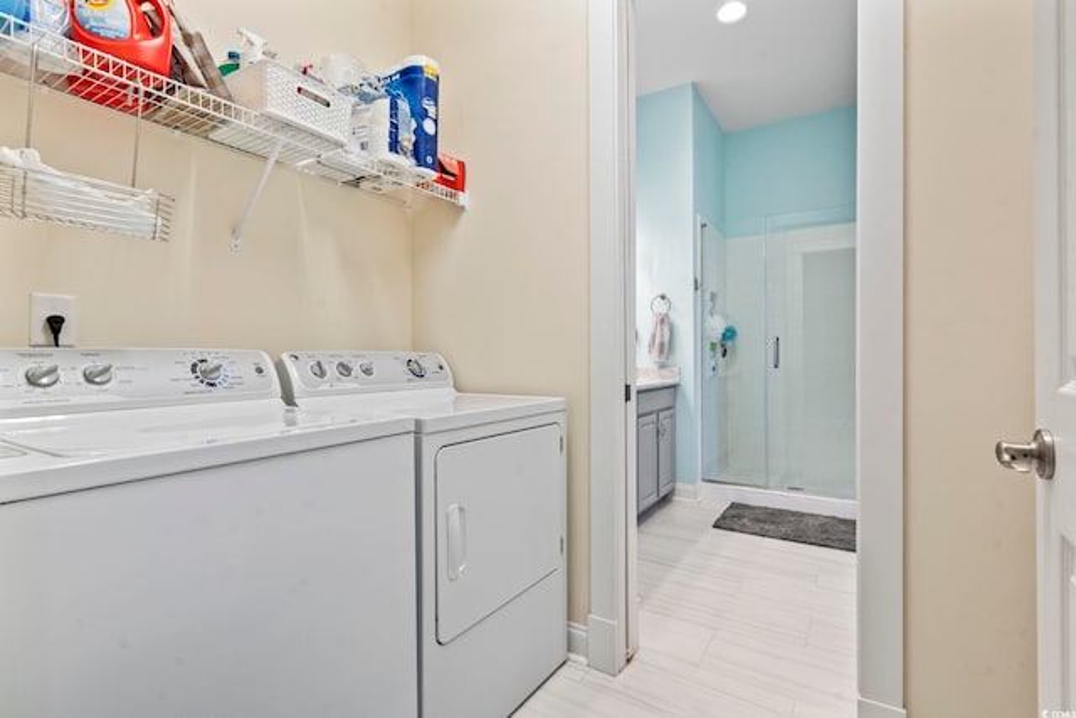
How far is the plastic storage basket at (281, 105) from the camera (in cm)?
129.1
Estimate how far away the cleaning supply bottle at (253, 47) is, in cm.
132.2
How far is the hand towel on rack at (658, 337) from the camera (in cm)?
355.7
